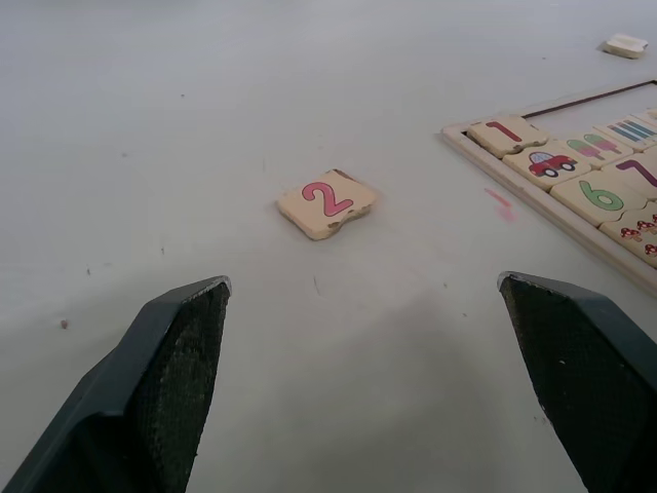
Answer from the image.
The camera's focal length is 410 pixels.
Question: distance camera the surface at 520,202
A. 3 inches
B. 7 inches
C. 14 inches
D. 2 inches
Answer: B.

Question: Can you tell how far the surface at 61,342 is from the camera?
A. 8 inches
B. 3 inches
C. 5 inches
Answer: C.

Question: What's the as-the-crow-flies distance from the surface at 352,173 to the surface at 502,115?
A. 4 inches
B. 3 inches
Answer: A.

